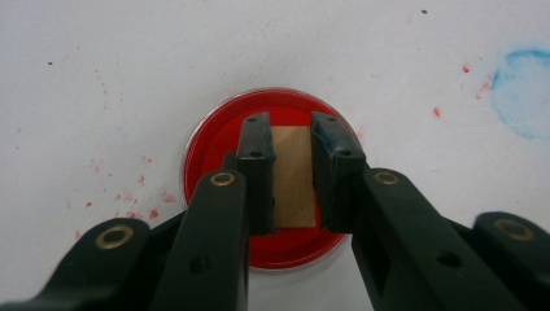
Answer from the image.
- more remote of the small wooden stamp block at (292,175) and the spot at (310,93): the spot at (310,93)
- range to the spot at (140,143): 5.3 inches
- true distance the small wooden stamp block at (292,175) to the spot at (371,64): 3.2 inches
- estimated depth of the spot at (110,69): 5.5 inches
- the spot at (448,73) camera distance: 5.6 inches
- the spot at (371,64) depth value: 5.6 inches
